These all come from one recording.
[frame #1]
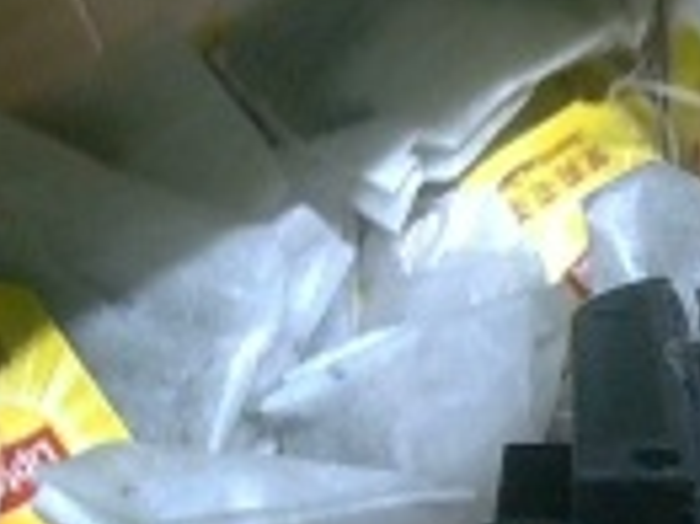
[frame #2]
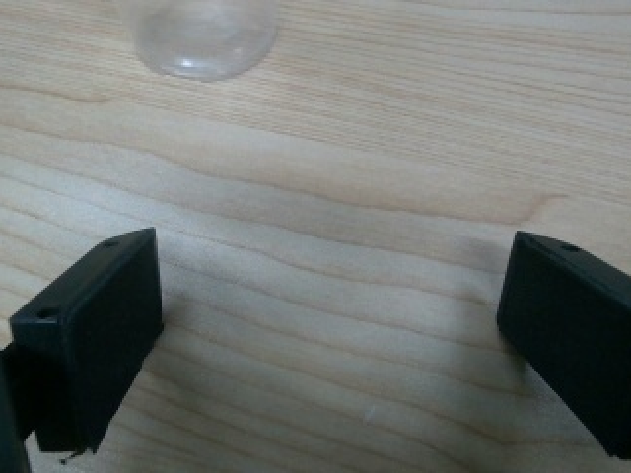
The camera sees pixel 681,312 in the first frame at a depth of 4.3 in.
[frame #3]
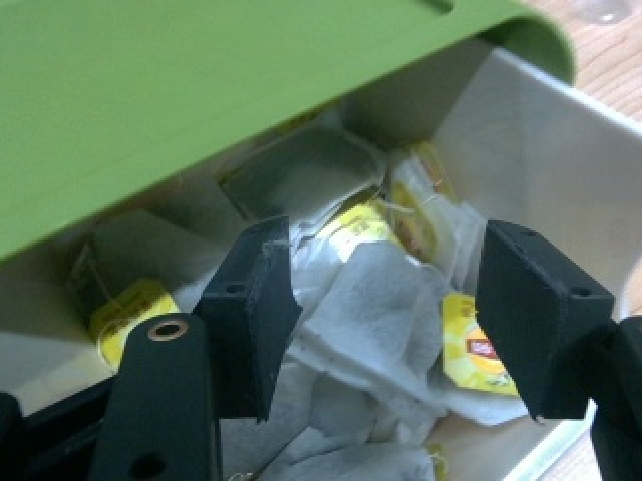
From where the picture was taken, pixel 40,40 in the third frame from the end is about 6.3 in away.
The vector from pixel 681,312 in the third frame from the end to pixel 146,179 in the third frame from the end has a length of 2.9 in.
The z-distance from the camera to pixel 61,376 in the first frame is 5.4 in.
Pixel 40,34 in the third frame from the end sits 6.3 in from the camera.
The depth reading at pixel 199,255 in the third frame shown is 5.7 in.
